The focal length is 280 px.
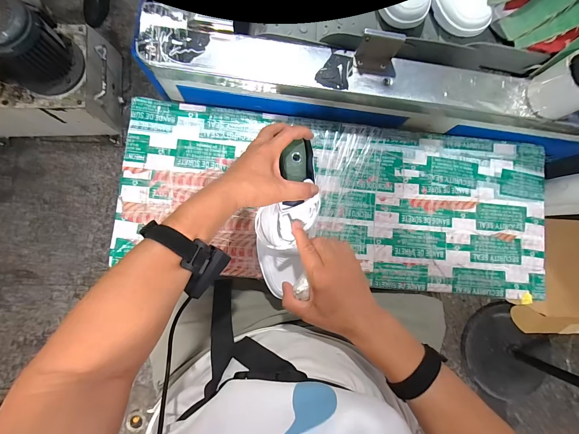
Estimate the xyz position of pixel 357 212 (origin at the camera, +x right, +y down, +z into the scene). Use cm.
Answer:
(13.3, -0.9, 54.4)

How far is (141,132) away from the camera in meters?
0.52

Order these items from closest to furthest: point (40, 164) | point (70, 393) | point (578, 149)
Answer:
point (70, 393) < point (578, 149) < point (40, 164)

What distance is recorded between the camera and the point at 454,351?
1.22 m

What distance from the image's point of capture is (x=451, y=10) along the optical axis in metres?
0.53

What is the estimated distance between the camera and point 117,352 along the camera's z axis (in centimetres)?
25.0

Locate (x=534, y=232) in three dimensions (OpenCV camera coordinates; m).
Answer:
(0.493, 0.031, 0.563)

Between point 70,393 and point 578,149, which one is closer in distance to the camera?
point 70,393

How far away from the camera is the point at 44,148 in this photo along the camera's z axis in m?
1.19

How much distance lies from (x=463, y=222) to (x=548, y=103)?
0.24 m

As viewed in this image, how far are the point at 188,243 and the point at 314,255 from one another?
0.535 ft

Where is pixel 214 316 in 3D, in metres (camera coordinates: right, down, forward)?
(-0.128, 0.169, 0.473)

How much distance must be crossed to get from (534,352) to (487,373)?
246mm

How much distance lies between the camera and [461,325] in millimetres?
1223

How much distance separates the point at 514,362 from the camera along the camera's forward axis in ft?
3.98

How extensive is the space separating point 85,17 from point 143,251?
1457mm

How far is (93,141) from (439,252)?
1.38 m

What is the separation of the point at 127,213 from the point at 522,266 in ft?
2.52

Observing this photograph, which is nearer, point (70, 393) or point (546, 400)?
point (70, 393)

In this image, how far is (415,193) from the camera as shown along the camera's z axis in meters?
0.56

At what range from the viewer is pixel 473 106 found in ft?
1.64

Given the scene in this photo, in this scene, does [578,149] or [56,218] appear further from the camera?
[56,218]

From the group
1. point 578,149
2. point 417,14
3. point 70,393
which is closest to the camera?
point 70,393
